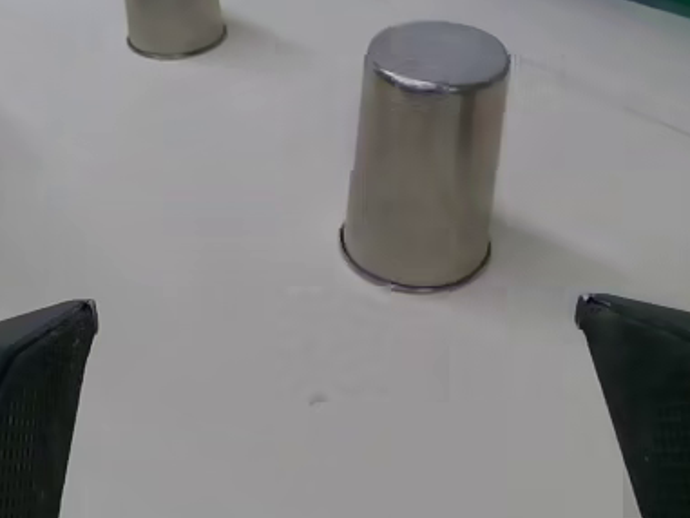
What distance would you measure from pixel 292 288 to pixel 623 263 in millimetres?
123

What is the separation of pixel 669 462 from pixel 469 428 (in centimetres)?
13.4

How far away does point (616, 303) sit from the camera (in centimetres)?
10.1

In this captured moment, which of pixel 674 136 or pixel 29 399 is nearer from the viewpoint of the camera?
pixel 29 399

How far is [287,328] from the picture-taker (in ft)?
0.807

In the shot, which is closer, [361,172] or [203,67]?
[361,172]

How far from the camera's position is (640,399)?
0.092 metres

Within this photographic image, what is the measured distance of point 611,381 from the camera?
0.328 feet

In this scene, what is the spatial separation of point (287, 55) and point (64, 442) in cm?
33.6

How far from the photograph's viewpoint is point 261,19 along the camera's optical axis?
423 mm

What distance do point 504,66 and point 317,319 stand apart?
10.2cm

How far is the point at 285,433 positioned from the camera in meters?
0.213

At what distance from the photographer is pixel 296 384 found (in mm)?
227

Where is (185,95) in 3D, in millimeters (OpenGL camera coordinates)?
(-82, 85, -361)

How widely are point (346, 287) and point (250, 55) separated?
0.187m

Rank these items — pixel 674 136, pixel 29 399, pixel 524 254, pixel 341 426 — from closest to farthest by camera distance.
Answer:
1. pixel 29 399
2. pixel 341 426
3. pixel 524 254
4. pixel 674 136

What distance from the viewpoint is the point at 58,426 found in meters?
0.083

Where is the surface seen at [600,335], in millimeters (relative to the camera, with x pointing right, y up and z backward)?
(35, -11, -103)

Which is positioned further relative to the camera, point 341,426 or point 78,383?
point 341,426

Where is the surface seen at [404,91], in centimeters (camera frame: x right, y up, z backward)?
(1.8, 5.1, -21.9)

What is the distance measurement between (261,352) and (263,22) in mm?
251

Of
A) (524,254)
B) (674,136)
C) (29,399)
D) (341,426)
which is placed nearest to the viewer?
(29,399)

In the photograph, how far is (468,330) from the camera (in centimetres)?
24.9
